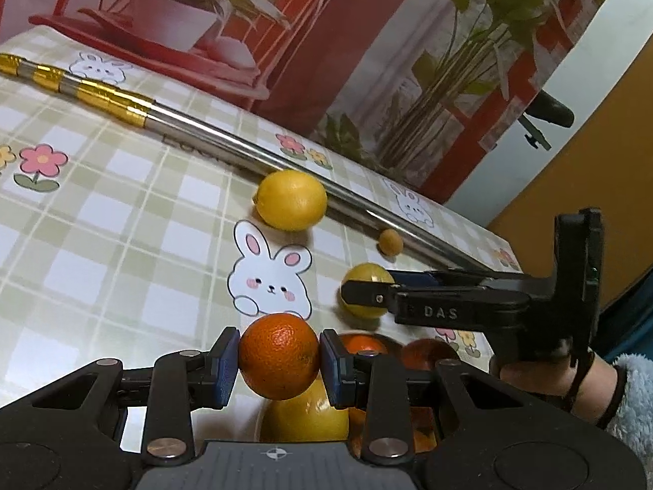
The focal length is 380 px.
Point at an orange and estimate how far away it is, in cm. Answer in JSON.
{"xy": [277, 358], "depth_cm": 12.7}
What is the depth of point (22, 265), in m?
0.188
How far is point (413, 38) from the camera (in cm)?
56.2
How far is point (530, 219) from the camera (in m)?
0.632
